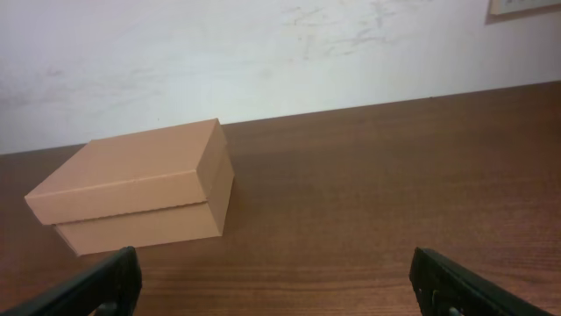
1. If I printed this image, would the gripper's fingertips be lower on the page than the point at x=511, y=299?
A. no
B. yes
A. no
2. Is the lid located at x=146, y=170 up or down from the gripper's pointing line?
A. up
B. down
B. down
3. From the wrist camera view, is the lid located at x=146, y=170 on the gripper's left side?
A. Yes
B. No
A. Yes
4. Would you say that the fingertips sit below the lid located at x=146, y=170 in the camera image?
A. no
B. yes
B. yes
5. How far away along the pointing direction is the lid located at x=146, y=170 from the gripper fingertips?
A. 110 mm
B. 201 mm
B. 201 mm
